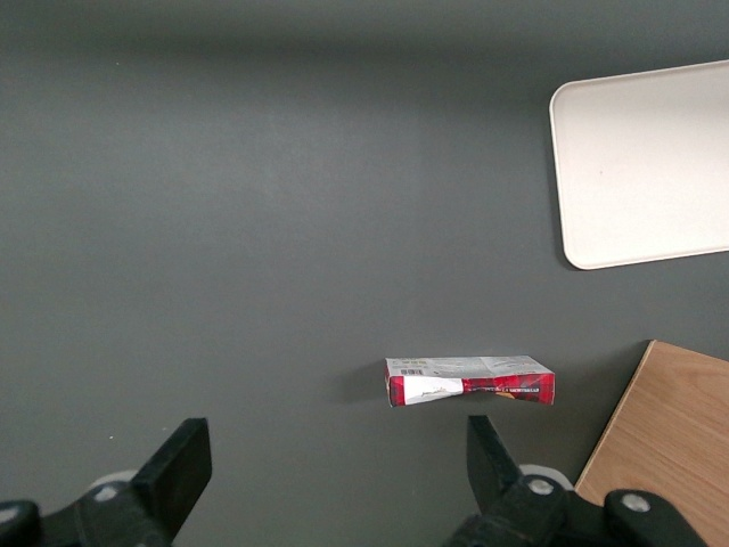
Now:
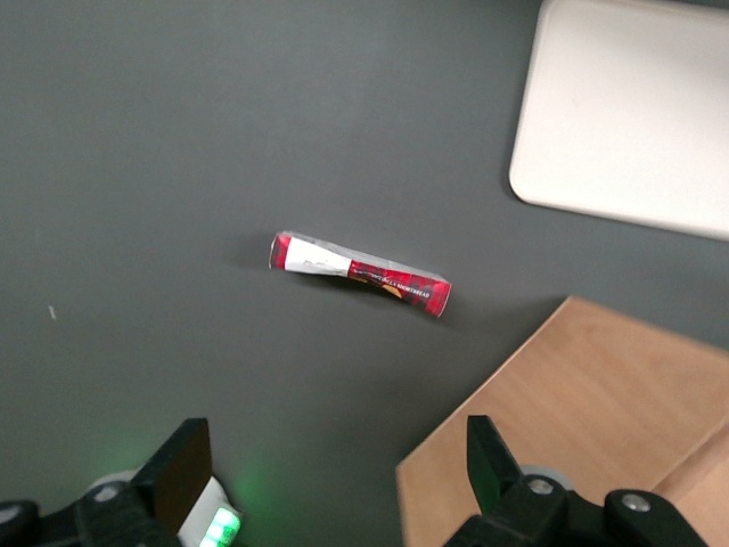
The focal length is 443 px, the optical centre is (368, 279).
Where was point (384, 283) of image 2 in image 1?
[497, 391]
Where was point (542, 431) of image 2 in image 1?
[692, 492]
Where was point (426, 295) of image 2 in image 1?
[536, 390]
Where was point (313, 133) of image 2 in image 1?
[382, 268]
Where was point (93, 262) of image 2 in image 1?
[219, 435]
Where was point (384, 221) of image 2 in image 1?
[465, 324]
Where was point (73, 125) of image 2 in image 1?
[173, 324]
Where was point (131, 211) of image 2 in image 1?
[241, 381]
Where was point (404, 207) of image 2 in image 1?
[480, 307]
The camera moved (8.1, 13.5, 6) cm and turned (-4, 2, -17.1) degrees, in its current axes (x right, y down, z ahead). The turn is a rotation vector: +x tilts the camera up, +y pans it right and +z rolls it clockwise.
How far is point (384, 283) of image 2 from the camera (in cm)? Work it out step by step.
Same point in image 1: (497, 391)
Lens distortion: small
Corrected for the turn = (497, 391) rotated by (4, -2, 17.1) degrees = (446, 388)
Shift in y = 388 - 283 = 105 px
Pixels from centre = 388 - 279 = 109 px
Depth = (focal length × move down - pixels from centre × move ahead) / shift = (443 × 13.5 - 109 × 6) / 105 = (5980.5 - 654) / 105 = 5326.5 / 105 = 50.7 cm
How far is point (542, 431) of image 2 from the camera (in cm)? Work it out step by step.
Same point in image 1: (692, 492)
Lens distortion: small
Corrected for the turn = (692, 492) rotated by (4, -2, 17.1) degrees = (591, 529)
Shift in y = 529 - 431 = 98 px
Pixels from centre = 529 - 279 = 250 px
Depth = (focal length × move down - pixels from centre × move ahead) / shift = (443 × 13.5 - 250 × 6) / 98 = (5980.5 - 1500) / 98 = 4480.5 / 98 = 45.7 cm
